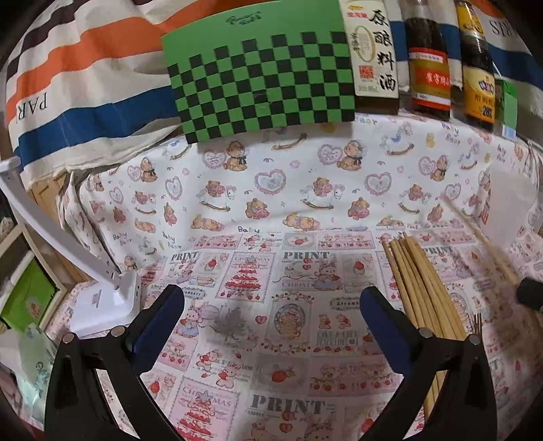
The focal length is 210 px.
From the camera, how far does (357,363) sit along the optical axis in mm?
129

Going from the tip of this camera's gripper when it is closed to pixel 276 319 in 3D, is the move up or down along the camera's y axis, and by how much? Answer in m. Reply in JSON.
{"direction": "down", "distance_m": 0.051}

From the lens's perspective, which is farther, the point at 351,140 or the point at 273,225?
the point at 273,225

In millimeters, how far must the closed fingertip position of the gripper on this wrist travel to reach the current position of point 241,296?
91

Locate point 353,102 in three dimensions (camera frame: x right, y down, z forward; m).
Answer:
(0.078, -0.117, 0.160)

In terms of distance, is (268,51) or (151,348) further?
(268,51)

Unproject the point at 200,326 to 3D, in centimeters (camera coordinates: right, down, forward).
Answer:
(-7.0, 9.9, 18.2)

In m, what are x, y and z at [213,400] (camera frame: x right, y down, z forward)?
(-0.045, 0.138, 0.118)

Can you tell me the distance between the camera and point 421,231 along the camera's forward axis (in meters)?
0.24

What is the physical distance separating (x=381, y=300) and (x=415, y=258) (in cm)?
15.8

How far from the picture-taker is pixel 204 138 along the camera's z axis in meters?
0.20

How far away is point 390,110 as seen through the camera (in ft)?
0.65

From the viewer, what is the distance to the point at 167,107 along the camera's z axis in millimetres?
241

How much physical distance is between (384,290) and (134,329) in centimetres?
20.8

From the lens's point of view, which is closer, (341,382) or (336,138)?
(341,382)

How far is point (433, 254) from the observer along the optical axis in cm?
20.0

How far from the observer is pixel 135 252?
0.34 meters

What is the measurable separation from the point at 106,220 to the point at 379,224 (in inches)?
17.90

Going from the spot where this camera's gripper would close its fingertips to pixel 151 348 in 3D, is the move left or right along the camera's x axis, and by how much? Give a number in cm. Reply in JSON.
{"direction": "left", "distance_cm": 4.9}

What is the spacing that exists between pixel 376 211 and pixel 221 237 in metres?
0.22

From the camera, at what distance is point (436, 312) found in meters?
0.14

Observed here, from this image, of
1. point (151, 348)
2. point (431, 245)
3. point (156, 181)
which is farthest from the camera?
point (156, 181)

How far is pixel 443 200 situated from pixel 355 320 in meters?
0.22

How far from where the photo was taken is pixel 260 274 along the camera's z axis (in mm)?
231

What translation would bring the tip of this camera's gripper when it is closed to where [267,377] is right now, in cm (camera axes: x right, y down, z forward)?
(-0.2, 8.5, 0.3)

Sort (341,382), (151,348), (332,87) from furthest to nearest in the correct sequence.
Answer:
(332,87), (341,382), (151,348)

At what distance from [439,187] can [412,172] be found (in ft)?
0.18
